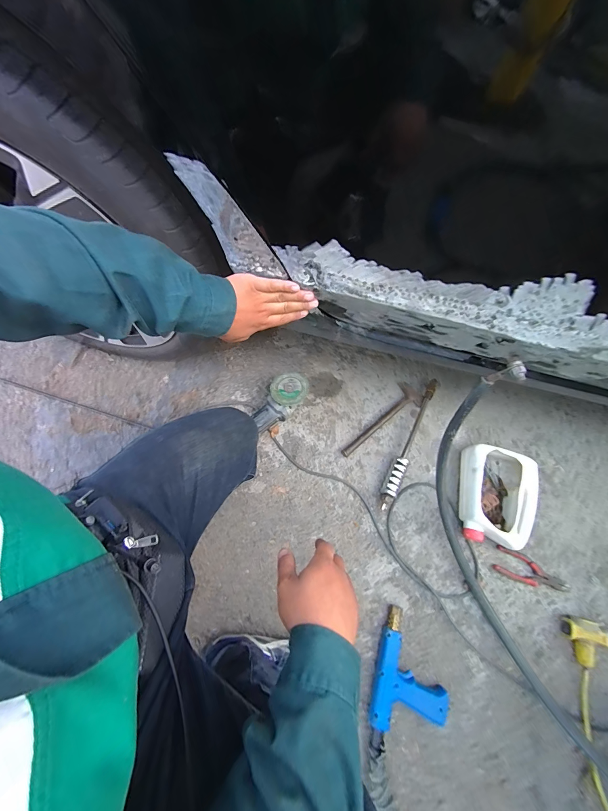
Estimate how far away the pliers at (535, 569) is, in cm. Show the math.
Opposite edges: (497, 548), (566, 583)
Actual size across the view: about 18.4 cm
Apparent size = sqrt((566 - 497)^2 + (583 - 548)^2) = 77 px
Focal length: about 310 px
Distance from the camera = focal length * actual size / apparent size = 310 * 18.4 / 77 = 74.1 cm
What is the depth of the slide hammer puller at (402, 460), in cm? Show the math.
Opposite edges: (434, 379), (382, 511)
Actual size across the view: about 38.3 cm
Apparent size = sqrt((434 - 382)^2 + (511 - 379)^2) = 142 px
Distance from the camera = focal length * actual size / apparent size = 310 * 38.3 / 142 = 83.6 cm
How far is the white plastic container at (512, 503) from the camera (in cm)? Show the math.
Opposite edges: (498, 447), (498, 544)
Actual size across the view: about 24.4 cm
Apparent size = 544 - 447 = 97 px
Distance from the camera = focal length * actual size / apparent size = 310 * 24.4 / 97 = 78.0 cm
